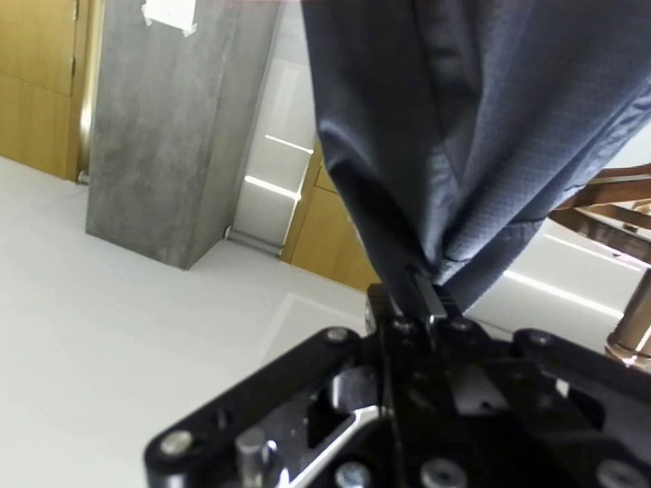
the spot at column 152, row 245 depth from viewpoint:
2.4m
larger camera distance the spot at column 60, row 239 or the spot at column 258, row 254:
the spot at column 258, row 254
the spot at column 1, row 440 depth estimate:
1.3m
